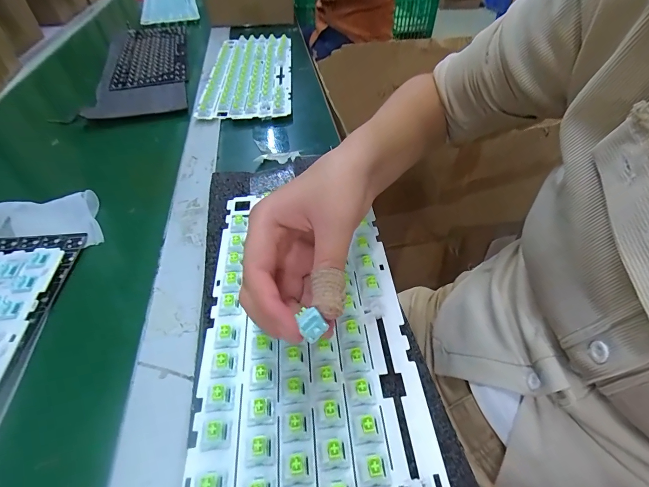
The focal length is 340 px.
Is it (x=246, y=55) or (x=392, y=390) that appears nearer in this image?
(x=392, y=390)

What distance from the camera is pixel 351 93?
1.089 m

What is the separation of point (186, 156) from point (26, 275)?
7.70 inches

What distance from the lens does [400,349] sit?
214mm

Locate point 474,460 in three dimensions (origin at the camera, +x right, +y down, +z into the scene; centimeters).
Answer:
(13.7, 19.7, 31.1)

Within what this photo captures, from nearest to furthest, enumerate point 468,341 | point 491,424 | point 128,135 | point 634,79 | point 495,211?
point 634,79
point 491,424
point 468,341
point 128,135
point 495,211

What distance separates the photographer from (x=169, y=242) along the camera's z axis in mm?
311

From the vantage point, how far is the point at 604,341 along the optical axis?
197 millimetres

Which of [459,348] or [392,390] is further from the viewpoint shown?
[459,348]

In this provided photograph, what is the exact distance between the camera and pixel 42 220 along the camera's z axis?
33.0cm

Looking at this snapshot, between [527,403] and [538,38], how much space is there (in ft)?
0.864

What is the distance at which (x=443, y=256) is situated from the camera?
0.894 m

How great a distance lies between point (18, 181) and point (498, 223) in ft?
3.250

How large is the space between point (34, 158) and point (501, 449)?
30.07 inches

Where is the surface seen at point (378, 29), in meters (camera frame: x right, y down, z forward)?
(0.201, -0.793, 1.267)

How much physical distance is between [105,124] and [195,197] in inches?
9.24

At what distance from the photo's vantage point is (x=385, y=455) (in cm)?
17.4

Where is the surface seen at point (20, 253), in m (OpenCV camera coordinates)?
(-0.256, 0.008, 0.288)

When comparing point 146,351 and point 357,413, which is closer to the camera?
point 357,413

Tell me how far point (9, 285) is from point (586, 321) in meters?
0.407

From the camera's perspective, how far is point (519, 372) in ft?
0.918

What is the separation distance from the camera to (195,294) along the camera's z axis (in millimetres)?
269

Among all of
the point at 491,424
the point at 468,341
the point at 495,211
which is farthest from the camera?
the point at 495,211
